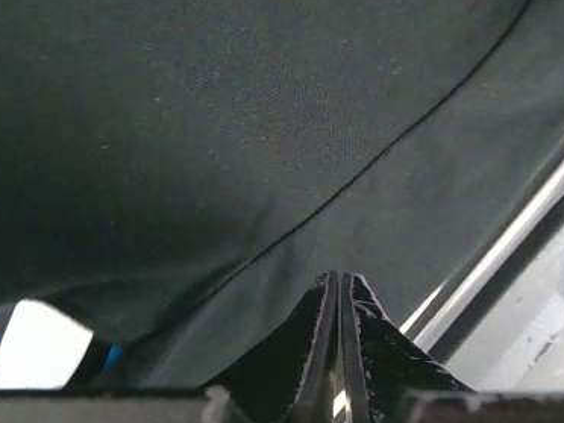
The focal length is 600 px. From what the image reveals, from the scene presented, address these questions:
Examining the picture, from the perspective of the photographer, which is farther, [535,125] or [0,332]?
[535,125]

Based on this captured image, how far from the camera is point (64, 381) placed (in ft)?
0.535

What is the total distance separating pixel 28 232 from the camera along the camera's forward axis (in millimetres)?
142

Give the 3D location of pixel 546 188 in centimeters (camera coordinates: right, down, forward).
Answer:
(11.3, -0.9, 24.8)

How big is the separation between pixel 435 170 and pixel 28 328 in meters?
0.125

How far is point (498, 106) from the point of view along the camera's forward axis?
0.192 meters

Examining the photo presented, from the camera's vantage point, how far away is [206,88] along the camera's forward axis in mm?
142

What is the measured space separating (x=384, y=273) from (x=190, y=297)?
0.067m

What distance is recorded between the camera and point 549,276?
0.886 ft

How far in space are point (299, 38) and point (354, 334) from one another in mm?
74

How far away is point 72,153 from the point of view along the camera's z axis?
0.138 metres

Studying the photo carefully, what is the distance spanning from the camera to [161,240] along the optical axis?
158 mm

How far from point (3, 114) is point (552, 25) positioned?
158mm

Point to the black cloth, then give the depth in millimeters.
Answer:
[235,56], 140 millimeters

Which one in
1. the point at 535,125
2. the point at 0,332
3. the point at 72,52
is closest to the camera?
the point at 72,52

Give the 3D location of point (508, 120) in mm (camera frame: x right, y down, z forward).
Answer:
(77, -30, 198)

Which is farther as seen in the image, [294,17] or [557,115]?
[557,115]

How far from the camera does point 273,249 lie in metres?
0.178
